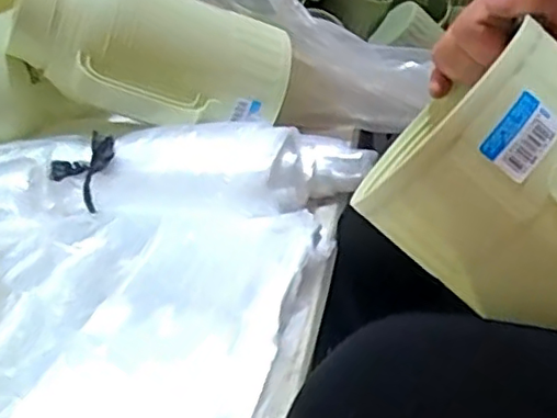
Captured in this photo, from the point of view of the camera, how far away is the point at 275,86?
656 mm

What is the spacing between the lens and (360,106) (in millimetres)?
820

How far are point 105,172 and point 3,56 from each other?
16.9 cm

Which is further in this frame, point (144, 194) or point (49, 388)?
point (144, 194)

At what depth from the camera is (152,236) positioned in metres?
0.50

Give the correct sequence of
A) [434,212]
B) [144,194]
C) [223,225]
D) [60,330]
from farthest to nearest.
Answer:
[144,194] → [223,225] → [60,330] → [434,212]

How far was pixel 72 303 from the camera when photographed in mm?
427

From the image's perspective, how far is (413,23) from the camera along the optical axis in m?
0.93

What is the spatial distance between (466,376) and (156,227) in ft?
0.93

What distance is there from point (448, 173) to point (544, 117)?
0.159 feet

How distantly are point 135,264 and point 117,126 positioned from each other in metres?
0.39

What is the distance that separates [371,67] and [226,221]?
0.34m

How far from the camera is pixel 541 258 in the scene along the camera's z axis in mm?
316

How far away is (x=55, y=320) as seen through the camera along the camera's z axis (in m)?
0.41

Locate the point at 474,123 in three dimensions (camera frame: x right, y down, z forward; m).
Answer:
(0.087, -0.038, 0.301)

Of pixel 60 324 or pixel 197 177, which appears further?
pixel 197 177

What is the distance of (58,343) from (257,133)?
0.24 meters

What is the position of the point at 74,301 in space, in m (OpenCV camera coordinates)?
(-0.127, 0.057, 0.429)

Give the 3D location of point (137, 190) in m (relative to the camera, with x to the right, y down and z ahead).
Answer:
(-0.112, -0.015, 0.549)

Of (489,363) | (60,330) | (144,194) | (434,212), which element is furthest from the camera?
(144,194)

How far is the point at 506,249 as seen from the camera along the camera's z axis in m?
0.32

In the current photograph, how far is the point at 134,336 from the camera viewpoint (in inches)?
15.95

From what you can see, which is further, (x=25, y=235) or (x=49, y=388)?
(x=25, y=235)
